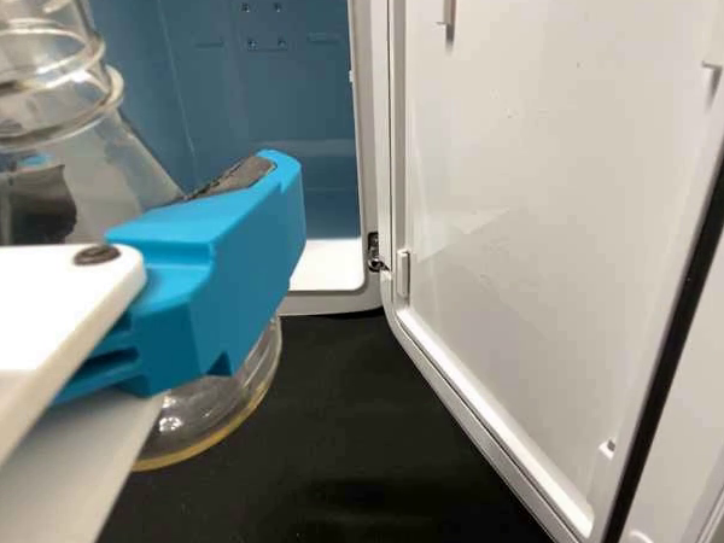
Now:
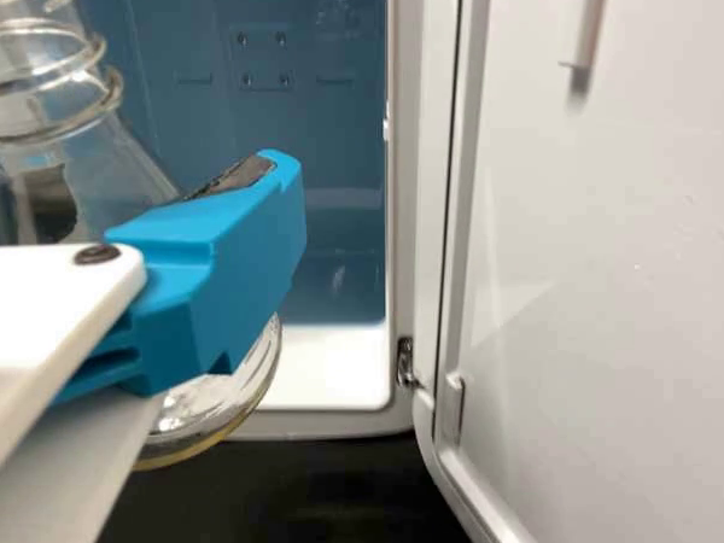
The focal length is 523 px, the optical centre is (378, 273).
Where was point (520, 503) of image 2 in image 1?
[442, 327]
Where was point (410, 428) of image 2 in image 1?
[380, 305]
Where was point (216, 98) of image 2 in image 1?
[226, 58]
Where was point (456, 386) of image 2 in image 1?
[404, 255]
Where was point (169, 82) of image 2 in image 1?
[188, 46]
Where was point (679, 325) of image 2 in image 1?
[499, 174]
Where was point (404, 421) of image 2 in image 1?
[376, 300]
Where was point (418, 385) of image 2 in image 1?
[382, 266]
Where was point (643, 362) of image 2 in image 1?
[487, 202]
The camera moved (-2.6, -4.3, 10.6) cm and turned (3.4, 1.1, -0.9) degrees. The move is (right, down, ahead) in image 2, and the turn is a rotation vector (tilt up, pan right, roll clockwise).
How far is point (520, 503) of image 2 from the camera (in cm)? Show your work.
Match in image 1: (442, 327)
Lens distortion: small
Without the rotation = (442, 327) rotated by (-3.4, -1.1, 0.9) degrees = (431, 359)
Shift in y = 359 - 503 = -144 px
Pixels from centre = 359 - 273 = 86 px
Depth = (focal length * move down - pixels from centre * move ahead) / shift = (523 * (-4.3) - 86 * 10.6) / (-144) = (-2248.9 - 911.6) / (-144) = -3160.5 / (-144) = 21.9 cm
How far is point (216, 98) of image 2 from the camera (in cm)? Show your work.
Match in image 1: (226, 58)
Lens distortion: small
Without the rotation = (226, 58) rotated by (-3.4, -1.1, 0.9) degrees = (222, 90)
Shift in y = 90 - 98 = -8 px, too small to triangulate
Depth by eye: about 43.6 cm
